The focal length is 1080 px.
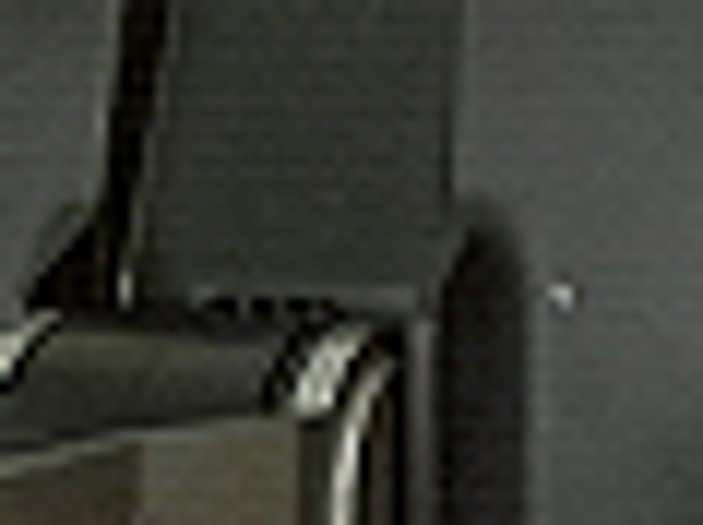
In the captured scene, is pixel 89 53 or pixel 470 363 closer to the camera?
pixel 470 363

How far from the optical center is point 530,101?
45.9 cm

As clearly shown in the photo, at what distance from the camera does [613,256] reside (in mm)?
440

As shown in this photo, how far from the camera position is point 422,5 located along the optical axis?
0.527 meters

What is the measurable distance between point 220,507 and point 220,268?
205 mm

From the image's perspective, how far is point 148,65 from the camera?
576 mm

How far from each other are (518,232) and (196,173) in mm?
190

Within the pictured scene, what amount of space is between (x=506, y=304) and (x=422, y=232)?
2.54 inches

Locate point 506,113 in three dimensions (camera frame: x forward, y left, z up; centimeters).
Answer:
(46.2, -6.7, 6.5)

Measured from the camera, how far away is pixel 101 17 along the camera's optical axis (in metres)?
0.566

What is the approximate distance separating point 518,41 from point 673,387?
15.7 centimetres

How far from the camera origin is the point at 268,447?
0.371 m

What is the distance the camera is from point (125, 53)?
1.846 feet

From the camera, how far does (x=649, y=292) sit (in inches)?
17.10

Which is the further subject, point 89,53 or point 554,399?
point 89,53

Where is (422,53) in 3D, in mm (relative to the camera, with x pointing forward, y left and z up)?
(520, -35, 102)

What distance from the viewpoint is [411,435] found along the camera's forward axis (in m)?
0.418

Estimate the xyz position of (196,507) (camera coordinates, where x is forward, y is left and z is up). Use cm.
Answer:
(34.7, 4.9, -7.6)

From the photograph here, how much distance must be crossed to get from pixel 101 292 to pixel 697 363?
29.3cm

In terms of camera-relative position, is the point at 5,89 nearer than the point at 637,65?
No

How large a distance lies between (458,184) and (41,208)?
231 mm
